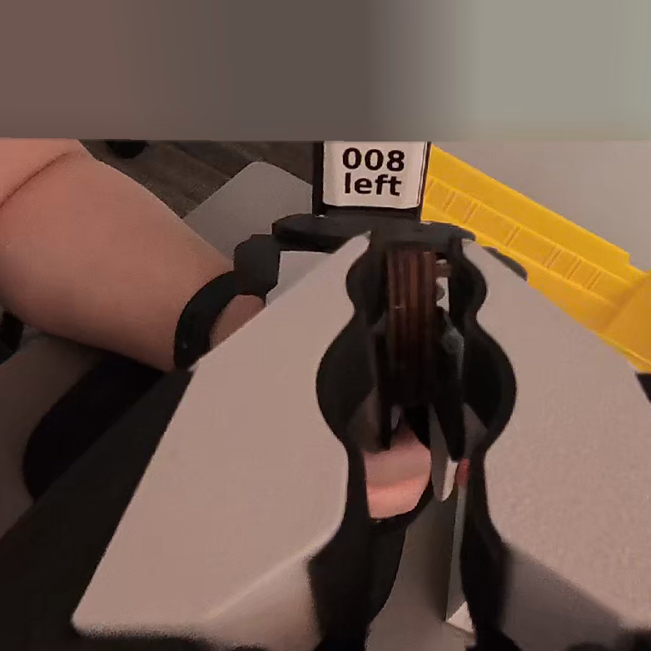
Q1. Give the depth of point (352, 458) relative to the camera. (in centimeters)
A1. approximately 8.2 centimeters

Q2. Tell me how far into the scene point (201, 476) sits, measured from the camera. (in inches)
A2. approximately 3.3 inches

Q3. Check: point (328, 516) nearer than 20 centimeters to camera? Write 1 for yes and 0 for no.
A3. 1

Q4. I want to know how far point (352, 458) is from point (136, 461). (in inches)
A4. approximately 1.0 inches

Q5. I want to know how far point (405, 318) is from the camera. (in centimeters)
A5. approximately 12.8 centimeters

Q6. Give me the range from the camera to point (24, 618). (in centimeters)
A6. approximately 7.1 centimeters

